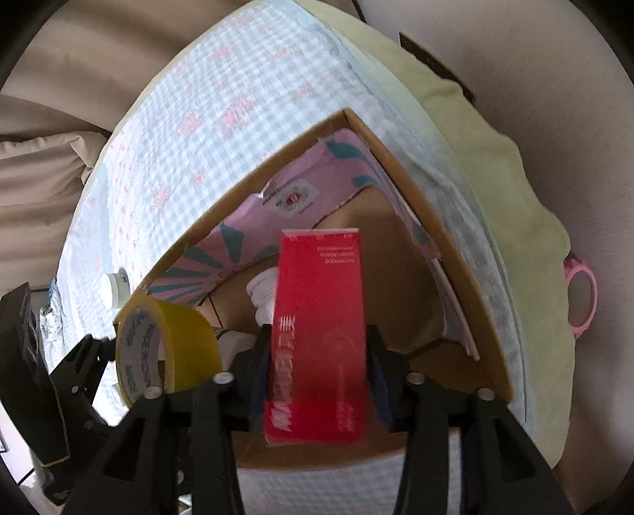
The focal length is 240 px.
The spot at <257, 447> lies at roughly 14.8 cm from the camera.
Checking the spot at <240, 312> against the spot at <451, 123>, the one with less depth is the spot at <451, 123>.
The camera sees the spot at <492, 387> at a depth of 8.3 cm.
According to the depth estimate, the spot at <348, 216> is 19.0 cm from the camera.
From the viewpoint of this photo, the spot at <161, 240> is 29.3 cm away.
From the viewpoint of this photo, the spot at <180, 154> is 27.7 cm away.
